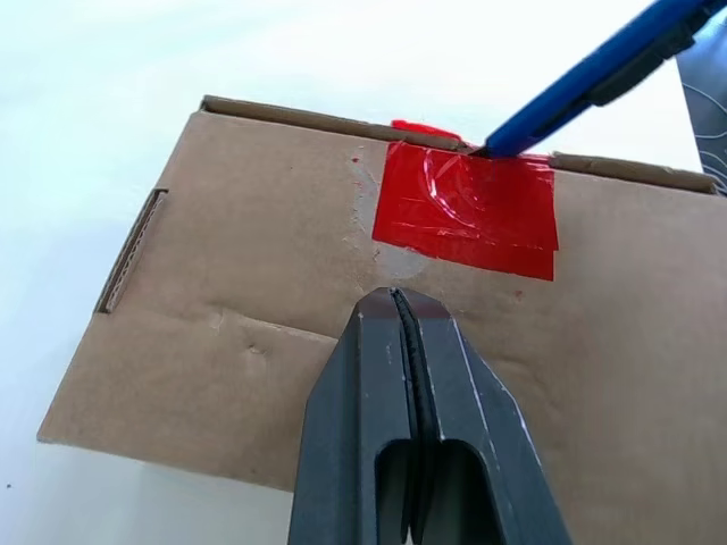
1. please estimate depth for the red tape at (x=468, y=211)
Somewhere near 12.0 centimetres.
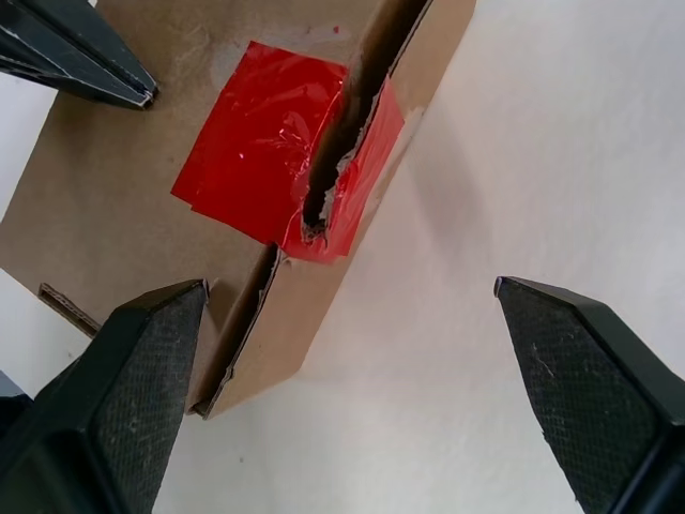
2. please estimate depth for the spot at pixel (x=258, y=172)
Somewhere near 9.9 centimetres.
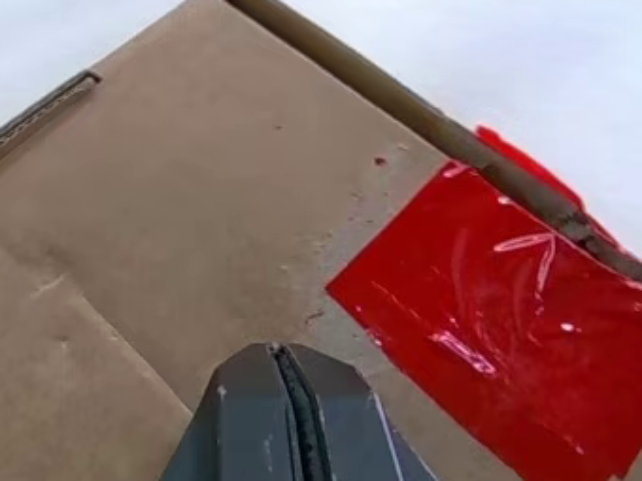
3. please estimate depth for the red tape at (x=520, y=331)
Somewhere near 11.3 centimetres.
